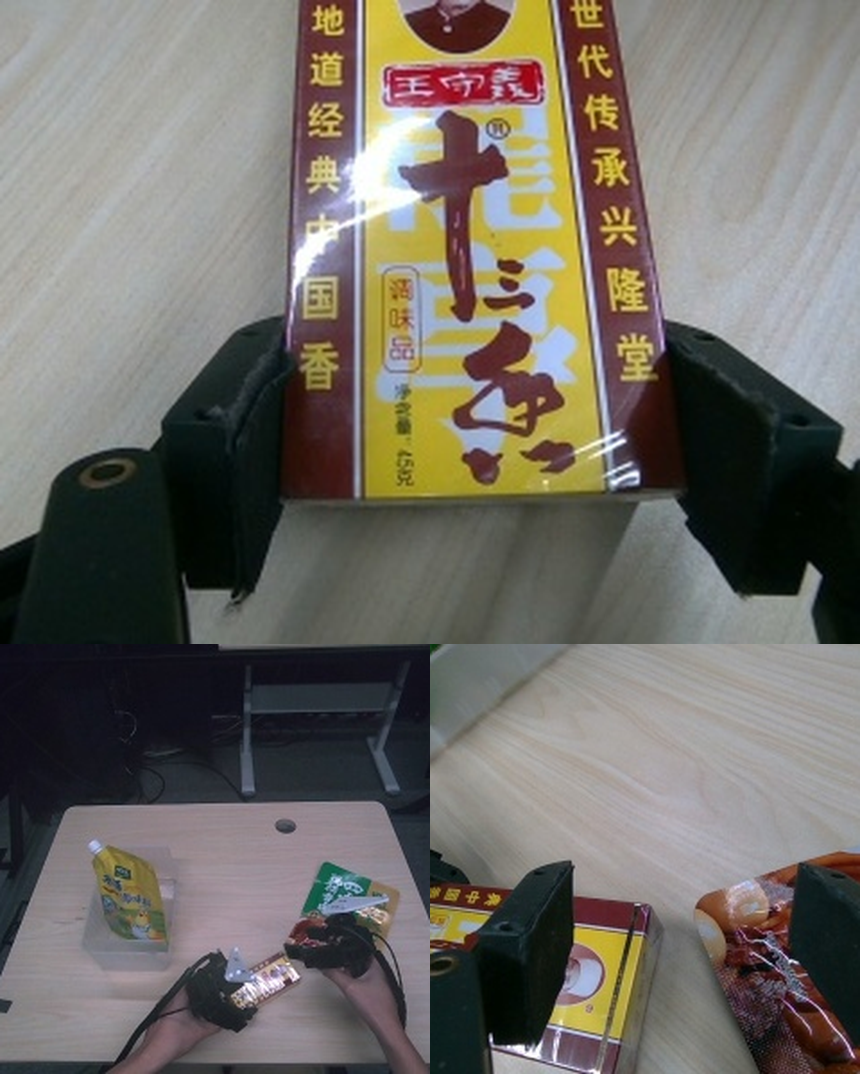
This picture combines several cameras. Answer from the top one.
[request] What's the camera's distance to the yellow box near 468,256?
Options: 4.7 in | 3.3 in | 6.8 in
[reply] 3.3 in
[request] What's the camera's distance to the spot at pixel 409,246?
Options: 3.3 in | 2.3 in
[reply] 3.3 in
[request] What's the camera's distance to the spot at pixel 329,392?
Options: 0.9 in | 1.6 in | 3.1 in
[reply] 3.1 in
[request] What's the camera's distance to the spot at pixel 743,604?
Options: 1.9 in | 4.0 in
[reply] 4.0 in
